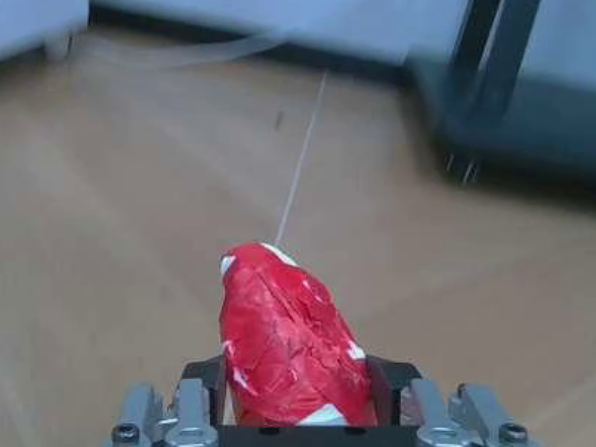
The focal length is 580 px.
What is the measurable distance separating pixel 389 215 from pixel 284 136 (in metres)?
0.223

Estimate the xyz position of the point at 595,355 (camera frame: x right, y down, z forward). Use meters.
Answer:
(0.234, 0.105, 0.462)

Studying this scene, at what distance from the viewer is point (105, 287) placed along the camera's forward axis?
1.362ft

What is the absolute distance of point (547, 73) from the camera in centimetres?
106.9

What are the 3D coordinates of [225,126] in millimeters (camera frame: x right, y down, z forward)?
(-97, -129, 771)

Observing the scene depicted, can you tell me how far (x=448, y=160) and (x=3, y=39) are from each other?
22.21 inches

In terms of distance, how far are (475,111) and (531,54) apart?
40.1cm

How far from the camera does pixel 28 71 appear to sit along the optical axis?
2.686ft

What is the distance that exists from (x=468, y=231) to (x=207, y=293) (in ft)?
1.033

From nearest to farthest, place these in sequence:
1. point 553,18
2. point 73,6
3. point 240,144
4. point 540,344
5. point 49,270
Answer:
point 49,270
point 540,344
point 240,144
point 73,6
point 553,18

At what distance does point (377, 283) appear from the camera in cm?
49.6

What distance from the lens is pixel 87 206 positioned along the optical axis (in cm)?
51.3

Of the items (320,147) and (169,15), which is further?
(169,15)

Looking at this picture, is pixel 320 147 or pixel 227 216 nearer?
pixel 227 216

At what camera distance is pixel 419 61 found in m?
0.963

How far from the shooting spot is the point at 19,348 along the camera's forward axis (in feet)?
1.134

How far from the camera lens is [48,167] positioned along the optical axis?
1.859 feet

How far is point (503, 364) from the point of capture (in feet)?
1.407

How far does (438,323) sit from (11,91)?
24.19 inches

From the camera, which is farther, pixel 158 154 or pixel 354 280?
pixel 158 154

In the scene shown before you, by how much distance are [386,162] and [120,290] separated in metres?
0.444

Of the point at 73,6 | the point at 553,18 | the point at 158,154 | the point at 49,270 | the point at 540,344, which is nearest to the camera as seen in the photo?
the point at 49,270

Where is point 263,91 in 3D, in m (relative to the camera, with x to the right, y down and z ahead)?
(-0.056, -0.215, 0.946)
